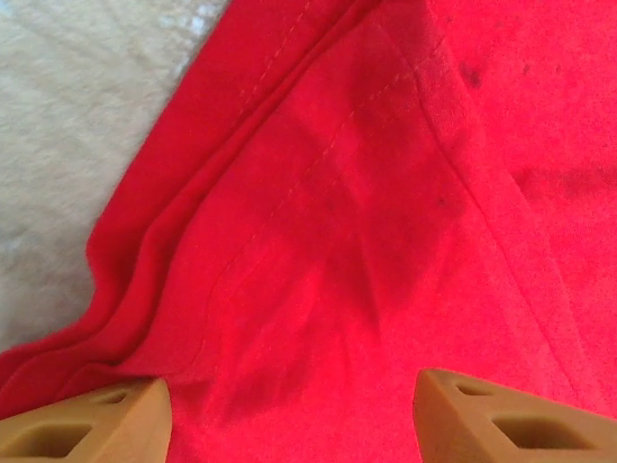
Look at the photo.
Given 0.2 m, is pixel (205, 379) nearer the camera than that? yep
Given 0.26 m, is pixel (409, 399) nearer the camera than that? yep
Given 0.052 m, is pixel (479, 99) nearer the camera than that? nope
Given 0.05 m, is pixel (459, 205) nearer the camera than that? nope
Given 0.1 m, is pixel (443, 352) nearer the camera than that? nope
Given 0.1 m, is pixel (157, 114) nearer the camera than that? yep
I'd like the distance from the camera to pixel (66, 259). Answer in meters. 0.081
